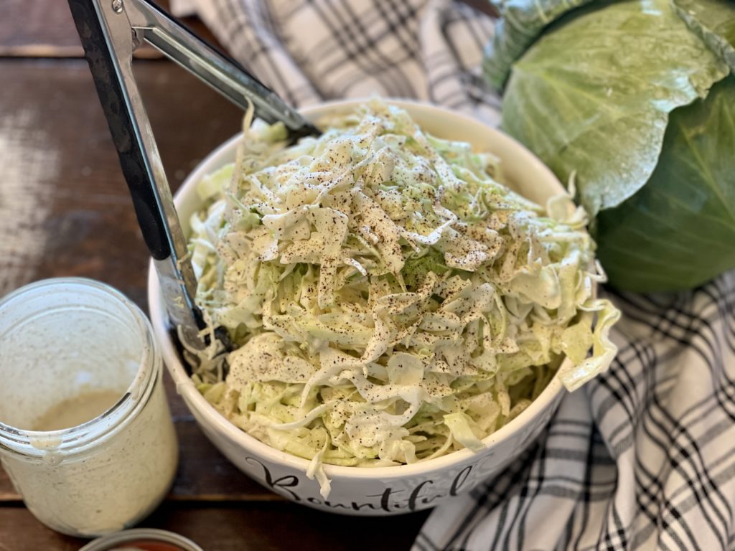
> The shredded cabbage at pixel x=387, y=293 is less than 70 cm from camera, true? Answer yes or no.
Yes
> depth check: the spot at x=607, y=459 beyond the white ceramic bowl at pixel x=372, y=480? Answer yes or no.
Yes
> Tell me the distance between the camera and the spot at x=45, y=324. Use centimetres.
60.9 cm
> So is the spot at x=720, y=237 further from the camera than 96 cm, would you say? Answer yes or no.
No
> How far into the scene is the spot at x=667, y=189, counting from the camera? Use centimetres.
63.0 cm
